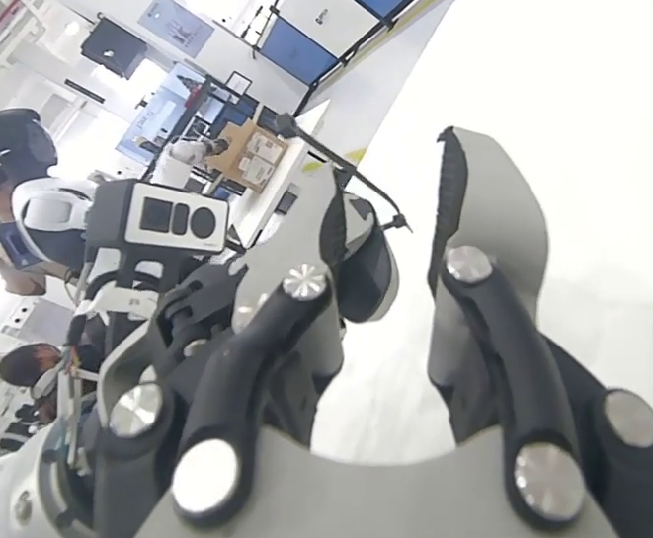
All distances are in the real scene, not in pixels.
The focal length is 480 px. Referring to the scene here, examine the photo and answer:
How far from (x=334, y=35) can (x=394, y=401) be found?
4539mm

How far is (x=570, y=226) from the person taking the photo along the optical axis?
225 mm

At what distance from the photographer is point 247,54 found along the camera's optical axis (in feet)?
16.050

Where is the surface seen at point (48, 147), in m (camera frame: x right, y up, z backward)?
(-0.981, 0.457, -1.696)

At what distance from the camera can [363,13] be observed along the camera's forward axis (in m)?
3.609

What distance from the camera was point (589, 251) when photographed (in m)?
0.209

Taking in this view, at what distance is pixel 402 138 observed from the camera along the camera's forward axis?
497 mm

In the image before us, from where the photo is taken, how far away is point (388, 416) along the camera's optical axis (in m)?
0.301

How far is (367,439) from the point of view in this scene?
0.311 m

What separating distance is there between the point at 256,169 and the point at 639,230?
163.5 centimetres

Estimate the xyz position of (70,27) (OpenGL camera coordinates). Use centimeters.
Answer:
(-319.8, 309.5, -559.3)

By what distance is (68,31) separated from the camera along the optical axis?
5.613 metres

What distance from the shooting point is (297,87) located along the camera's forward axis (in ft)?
16.722

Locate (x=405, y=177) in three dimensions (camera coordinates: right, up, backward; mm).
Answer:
(86, 96, -440)

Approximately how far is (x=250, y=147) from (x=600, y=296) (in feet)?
5.430
